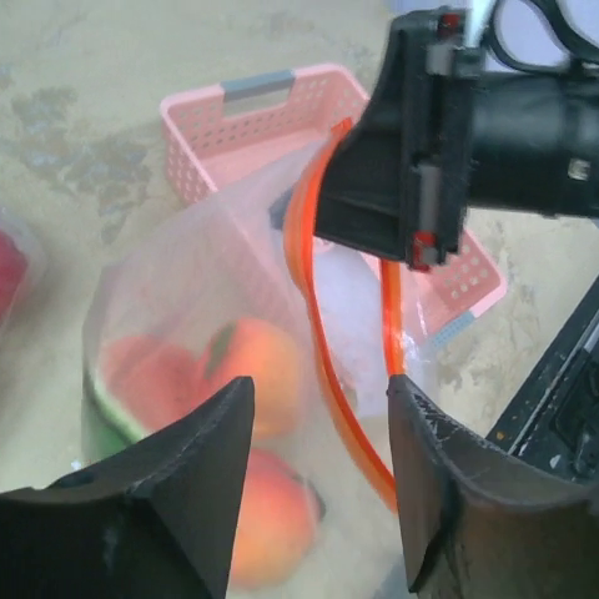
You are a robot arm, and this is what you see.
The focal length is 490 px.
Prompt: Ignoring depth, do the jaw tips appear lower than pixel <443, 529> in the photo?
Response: No.

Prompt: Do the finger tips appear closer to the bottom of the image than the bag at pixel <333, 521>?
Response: No.

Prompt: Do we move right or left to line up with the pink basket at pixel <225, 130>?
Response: Left.

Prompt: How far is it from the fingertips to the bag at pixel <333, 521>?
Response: 0.286 m.

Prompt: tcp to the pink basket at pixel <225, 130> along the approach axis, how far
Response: 0.357 m.

